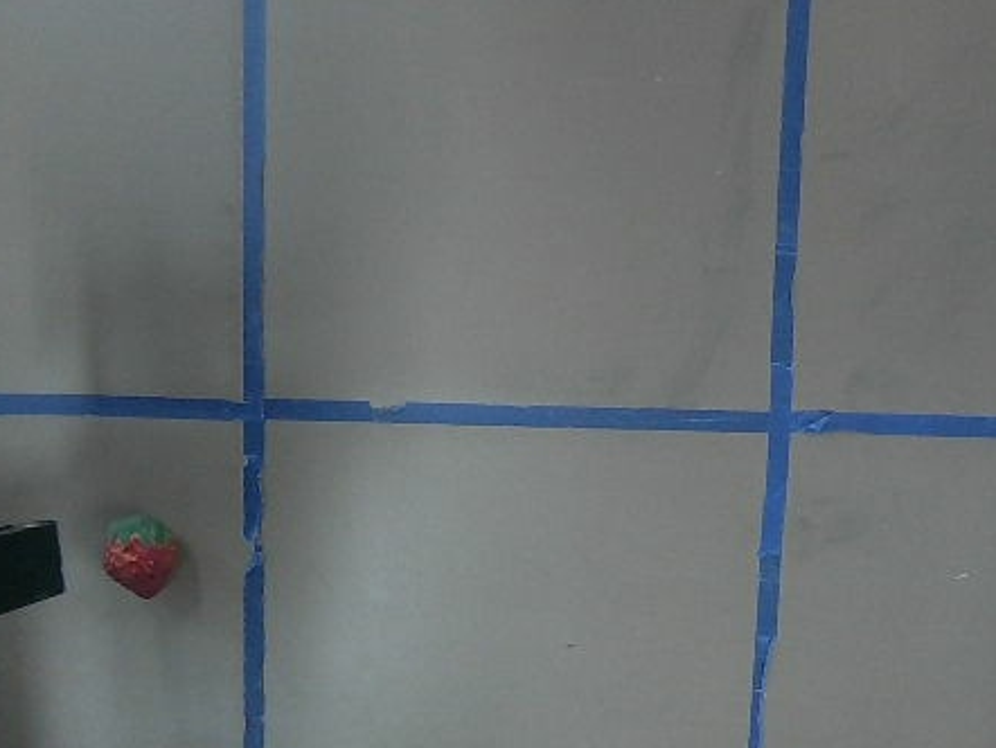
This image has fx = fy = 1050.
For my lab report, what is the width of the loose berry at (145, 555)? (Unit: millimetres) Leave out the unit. 35
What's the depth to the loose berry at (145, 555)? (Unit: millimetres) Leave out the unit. 465
